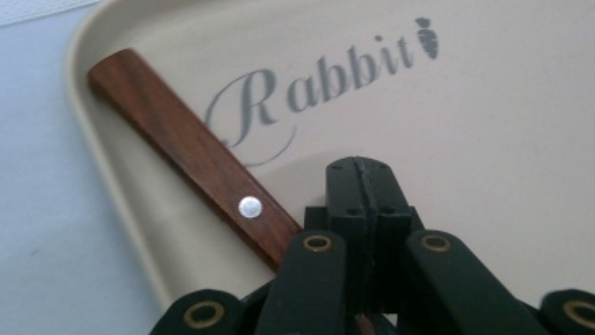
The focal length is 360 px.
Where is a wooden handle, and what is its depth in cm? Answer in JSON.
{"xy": [123, 77], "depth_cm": 10.3}
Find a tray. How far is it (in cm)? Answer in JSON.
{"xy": [491, 89], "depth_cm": 14.1}
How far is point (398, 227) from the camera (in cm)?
8.0
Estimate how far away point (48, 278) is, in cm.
9.4
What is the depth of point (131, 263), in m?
0.099
